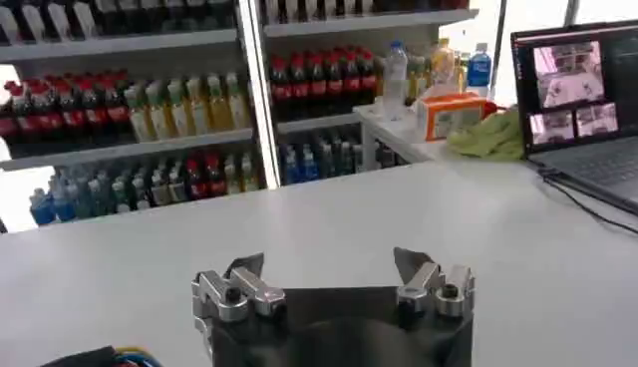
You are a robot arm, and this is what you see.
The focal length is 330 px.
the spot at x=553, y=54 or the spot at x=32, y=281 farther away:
spot at x=553, y=54
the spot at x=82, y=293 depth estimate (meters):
0.38
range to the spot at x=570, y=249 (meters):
0.40
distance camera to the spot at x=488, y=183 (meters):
0.57
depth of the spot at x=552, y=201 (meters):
0.50
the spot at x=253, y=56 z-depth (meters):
1.07
